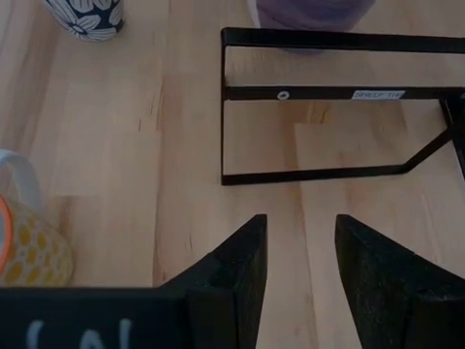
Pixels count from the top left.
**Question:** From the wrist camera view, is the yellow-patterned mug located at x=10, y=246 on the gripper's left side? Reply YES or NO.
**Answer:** YES.

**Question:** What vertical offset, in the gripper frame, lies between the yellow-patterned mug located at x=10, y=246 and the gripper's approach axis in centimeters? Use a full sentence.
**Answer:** In the tool frame, the up-or-down offset from the tool line to the yellow-patterned mug located at x=10, y=246 is 3.5 centimeters down.

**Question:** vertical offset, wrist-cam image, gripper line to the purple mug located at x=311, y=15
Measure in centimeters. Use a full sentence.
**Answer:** Viewed through the wrist-mounted camera, the purple mug located at x=311, y=15 is displaced vertically from the gripper's boresight by 7.9 centimeters up.

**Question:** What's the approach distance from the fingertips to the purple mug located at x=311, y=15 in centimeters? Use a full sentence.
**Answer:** The approach-axis offset between the TCP and the purple mug located at x=311, y=15 is 7.9 centimeters.

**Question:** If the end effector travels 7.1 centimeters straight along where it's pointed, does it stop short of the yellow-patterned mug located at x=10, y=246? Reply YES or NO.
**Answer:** NO.

